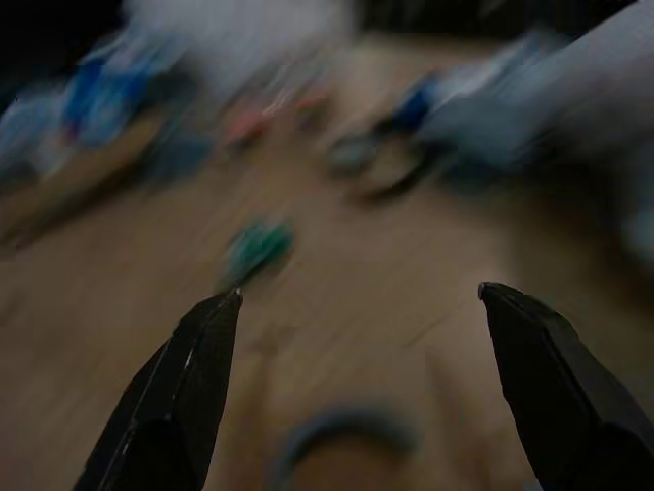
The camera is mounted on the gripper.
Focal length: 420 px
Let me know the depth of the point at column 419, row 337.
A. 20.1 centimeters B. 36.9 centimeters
A. 20.1 centimeters

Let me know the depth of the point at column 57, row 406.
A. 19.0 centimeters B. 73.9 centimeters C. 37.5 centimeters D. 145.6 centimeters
A. 19.0 centimeters

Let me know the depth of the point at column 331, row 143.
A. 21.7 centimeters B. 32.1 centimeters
B. 32.1 centimeters

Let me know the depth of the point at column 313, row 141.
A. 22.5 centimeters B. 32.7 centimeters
B. 32.7 centimeters

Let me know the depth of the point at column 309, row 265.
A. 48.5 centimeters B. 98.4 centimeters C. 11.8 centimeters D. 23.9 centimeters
D. 23.9 centimeters

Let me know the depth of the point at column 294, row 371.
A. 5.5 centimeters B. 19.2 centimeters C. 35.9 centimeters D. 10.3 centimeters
B. 19.2 centimeters

